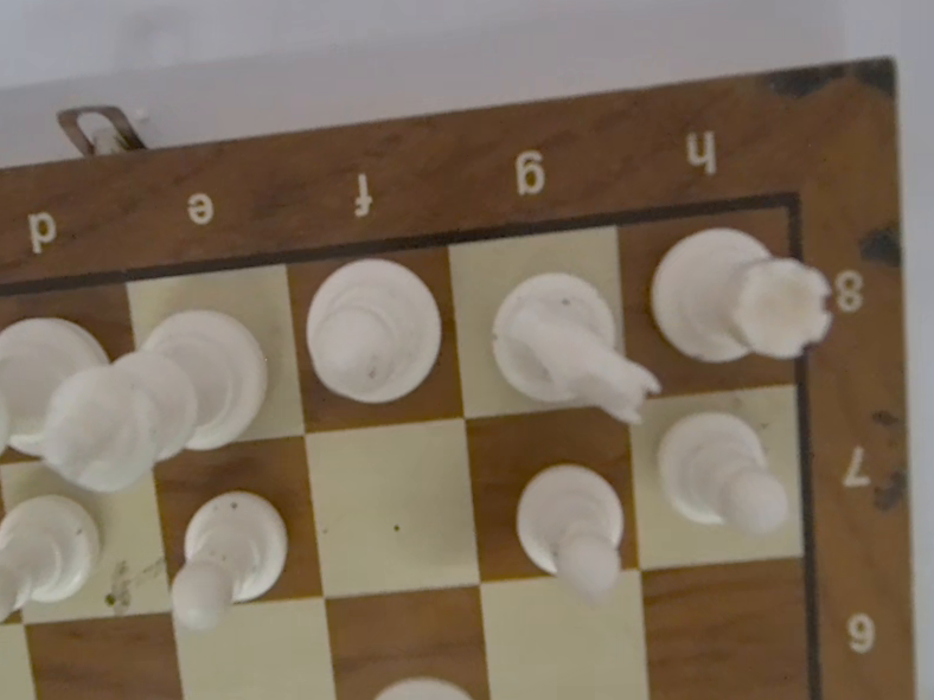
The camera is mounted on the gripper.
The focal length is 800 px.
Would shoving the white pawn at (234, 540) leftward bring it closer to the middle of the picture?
no

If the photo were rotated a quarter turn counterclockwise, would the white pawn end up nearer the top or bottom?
bottom

